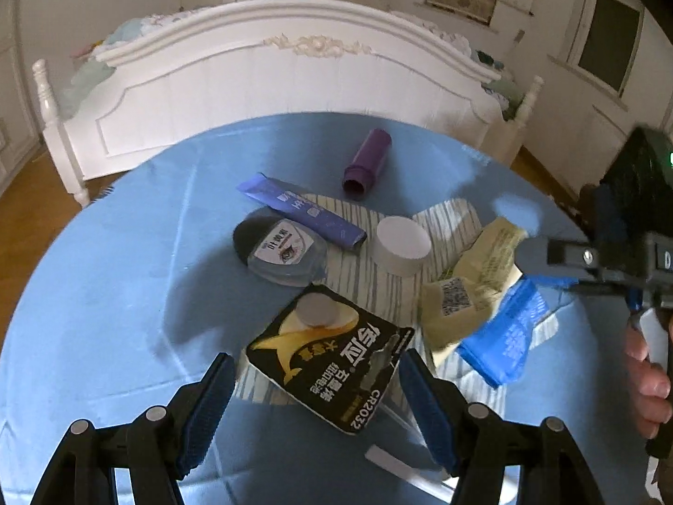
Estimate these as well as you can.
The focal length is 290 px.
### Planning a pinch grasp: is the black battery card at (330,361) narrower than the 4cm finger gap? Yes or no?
no

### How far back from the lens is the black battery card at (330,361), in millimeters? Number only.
128

